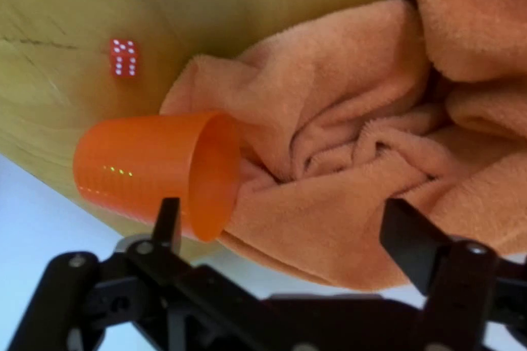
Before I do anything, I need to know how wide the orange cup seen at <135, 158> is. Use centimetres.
6.2

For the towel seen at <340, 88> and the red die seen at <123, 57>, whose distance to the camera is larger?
towel

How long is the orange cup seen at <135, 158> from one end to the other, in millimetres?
103

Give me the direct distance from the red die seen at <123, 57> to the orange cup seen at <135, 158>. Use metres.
0.054

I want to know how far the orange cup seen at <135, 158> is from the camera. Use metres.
0.198

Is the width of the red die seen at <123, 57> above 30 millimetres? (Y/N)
N

